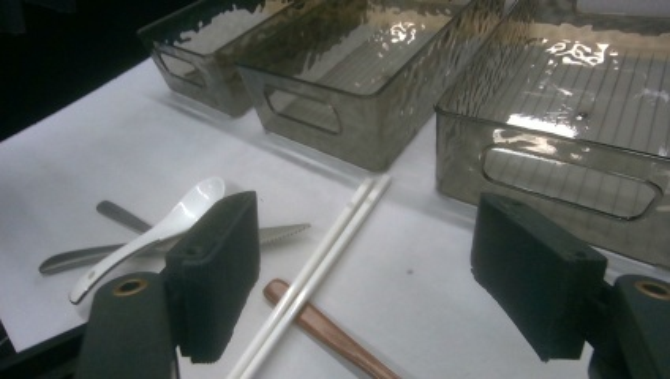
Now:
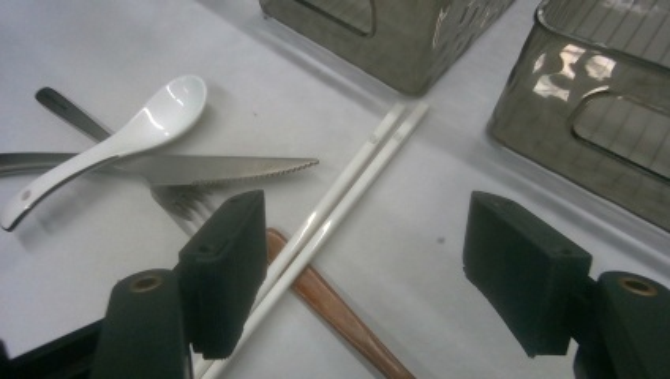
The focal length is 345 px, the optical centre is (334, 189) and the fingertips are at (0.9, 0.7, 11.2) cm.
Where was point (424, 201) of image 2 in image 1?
[394, 244]
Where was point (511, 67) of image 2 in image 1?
[435, 140]
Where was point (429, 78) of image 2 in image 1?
[386, 157]
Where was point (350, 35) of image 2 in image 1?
[327, 136]
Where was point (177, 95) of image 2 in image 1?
[204, 191]
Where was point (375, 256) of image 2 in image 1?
[360, 290]
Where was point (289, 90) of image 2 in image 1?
[286, 180]
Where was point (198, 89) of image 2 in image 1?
[219, 186]
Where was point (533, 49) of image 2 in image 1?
[442, 126]
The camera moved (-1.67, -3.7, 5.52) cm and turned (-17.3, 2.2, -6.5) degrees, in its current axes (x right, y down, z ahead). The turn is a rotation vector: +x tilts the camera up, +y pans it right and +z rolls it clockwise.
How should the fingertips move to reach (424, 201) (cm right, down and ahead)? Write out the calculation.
Match in image 1: (394, 244)
Lens distortion: small
Corrected for the turn = (394, 244) rotated by (17.3, -2.2, 6.5) degrees = (379, 145)
Parallax in y = 145 - 201 = -56 px
Pixels from centre = 145 - 189 = -44 px
Depth = (focal length * move down - pixels from centre * move ahead) / parallax = (345 * (-3.7) - (-44) * 5.52) / (-56) = (-1276.5 - (-242.88)) / (-56) = -1033.62 / (-56) = 18.5 cm
Right of the camera = (x - centre x) * depth / focal length = (424 - 334) * 18.5 / 345 = 4.8 cm
Down from the camera = (y - centre y) * depth / focal length = (201 - 189) * 18.5 / 345 = 0.6 cm
From the fingertips = (right, down, depth) - fingertips = (4.8, 0.6, 18.5) - (0.9, 0.7, 11.2) = (3.9, -0.1, 7.3) cm
Between the fingers? no
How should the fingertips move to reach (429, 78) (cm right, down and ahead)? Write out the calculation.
Match in image 1: (386, 157)
Lens distortion: small
Corrected for the turn = (386, 157) rotated by (17.3, -2.2, 6.5) degrees = (386, 52)
Parallax in x = 386 - 429 = -43 px
Pixels from centre = 386 - 334 = 52 px
Depth = (focal length * move right - pixels from centre * move ahead) / parallax = (345 * (-1.67) - 52 * 5.52) / (-43) = (-576.15 - 287.04) / (-43) = -863.19 / (-43) = 20.1 cm
Right of the camera = (x - centre x) * depth / focal length = (429 - 334) * 20.1 / 345 = 5.5 cm
Down from the camera = (y - centre y) * depth / focal length = (78 - 189) * 20.1 / 345 = -6.5 cm
From the fingertips = (right, down, depth) - fingertips = (5.5, -6.5, 20.1) - (0.9, 0.7, 11.2) = (4.6, -7.2, 8.9) cm
Between the fingers? no
